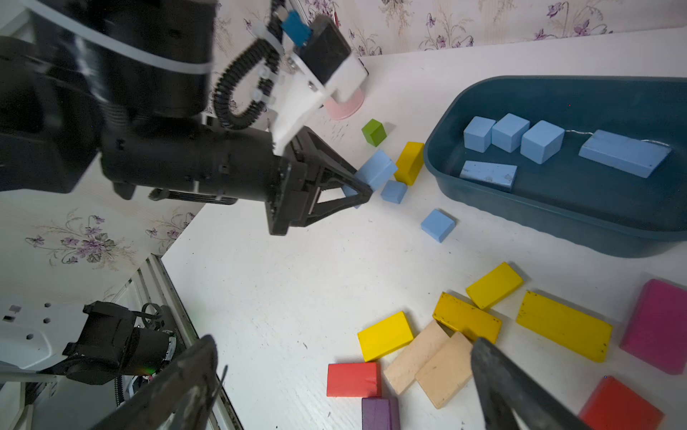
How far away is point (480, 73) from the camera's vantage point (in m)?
0.43

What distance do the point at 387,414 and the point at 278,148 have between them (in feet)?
0.80

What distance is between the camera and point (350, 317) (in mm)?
316

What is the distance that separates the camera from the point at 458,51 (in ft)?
1.62

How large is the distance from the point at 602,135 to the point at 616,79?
5.5 cm

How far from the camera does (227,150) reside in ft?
0.57

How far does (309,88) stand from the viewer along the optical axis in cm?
17.6

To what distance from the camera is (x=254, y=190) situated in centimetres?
19.5

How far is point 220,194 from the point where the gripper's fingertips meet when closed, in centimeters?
15.2

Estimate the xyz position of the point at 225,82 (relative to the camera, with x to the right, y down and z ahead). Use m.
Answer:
(-0.076, -0.077, 0.152)

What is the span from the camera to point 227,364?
36.5 centimetres

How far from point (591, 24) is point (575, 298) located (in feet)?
1.45

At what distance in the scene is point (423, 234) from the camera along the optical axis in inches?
12.93

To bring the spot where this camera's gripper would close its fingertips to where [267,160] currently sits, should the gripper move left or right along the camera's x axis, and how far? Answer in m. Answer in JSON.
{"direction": "left", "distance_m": 0.062}

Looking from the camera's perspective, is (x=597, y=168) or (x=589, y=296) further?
(x=597, y=168)

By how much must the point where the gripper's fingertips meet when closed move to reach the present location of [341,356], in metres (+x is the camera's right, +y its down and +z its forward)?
(-0.006, 0.113, 0.202)

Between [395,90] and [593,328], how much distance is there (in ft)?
1.56

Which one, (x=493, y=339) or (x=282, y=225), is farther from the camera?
(x=493, y=339)

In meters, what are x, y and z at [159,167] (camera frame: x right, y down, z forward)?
(-0.123, -0.028, 0.158)

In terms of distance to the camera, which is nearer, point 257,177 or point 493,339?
point 257,177

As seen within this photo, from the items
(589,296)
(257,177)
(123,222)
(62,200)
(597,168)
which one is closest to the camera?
(257,177)

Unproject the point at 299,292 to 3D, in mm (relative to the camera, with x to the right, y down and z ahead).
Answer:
(-71, 113, 369)

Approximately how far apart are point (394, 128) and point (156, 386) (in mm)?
465

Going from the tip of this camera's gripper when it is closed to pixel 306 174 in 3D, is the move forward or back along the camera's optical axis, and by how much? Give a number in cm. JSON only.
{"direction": "forward", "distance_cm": 9.2}

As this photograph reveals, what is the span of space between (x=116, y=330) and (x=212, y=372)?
38.8 cm

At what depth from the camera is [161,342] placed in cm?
40.2

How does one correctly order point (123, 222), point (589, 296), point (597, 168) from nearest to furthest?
point (589, 296) < point (597, 168) < point (123, 222)
